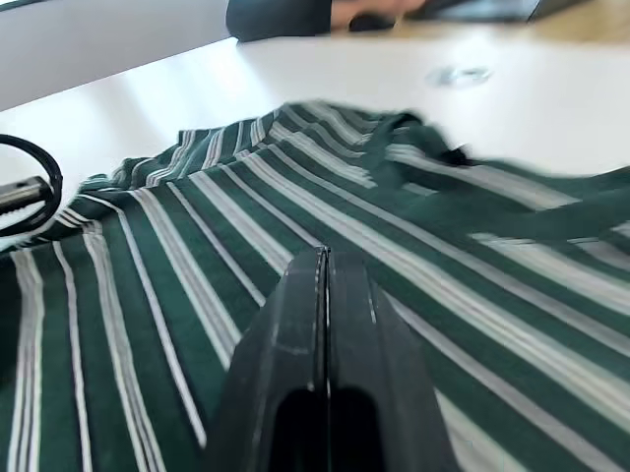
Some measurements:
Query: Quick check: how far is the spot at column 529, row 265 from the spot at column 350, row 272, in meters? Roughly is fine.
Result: roughly 0.12 m
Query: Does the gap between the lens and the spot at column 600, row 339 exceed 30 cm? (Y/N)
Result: N
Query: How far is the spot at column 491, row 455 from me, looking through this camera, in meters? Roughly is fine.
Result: roughly 0.10 m
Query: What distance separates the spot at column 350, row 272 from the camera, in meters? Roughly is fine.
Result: roughly 0.07 m
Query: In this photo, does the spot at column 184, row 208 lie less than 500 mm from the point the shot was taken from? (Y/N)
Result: Y
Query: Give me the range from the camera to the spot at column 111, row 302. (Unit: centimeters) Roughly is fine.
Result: roughly 17 cm
